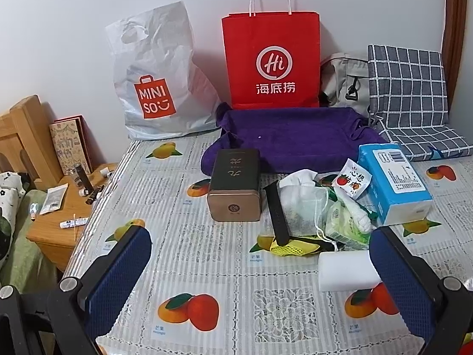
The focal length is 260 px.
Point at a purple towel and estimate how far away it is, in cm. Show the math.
Location: (292, 139)
Endpoints: (218, 139), (379, 135)
Apparent span = √((379 − 218)² + (139 − 135)²) = 161 px
True span ≈ 35.4 cm
Depth = focal length × true span / apparent span = 260 × 35.4 / 161 = 57.2 cm
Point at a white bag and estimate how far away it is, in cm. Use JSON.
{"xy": [167, 96], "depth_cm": 54.2}
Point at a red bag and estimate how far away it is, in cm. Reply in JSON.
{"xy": [270, 49], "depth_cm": 57.9}
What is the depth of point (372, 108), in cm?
59.2
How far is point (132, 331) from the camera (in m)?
0.26
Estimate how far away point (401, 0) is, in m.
0.61
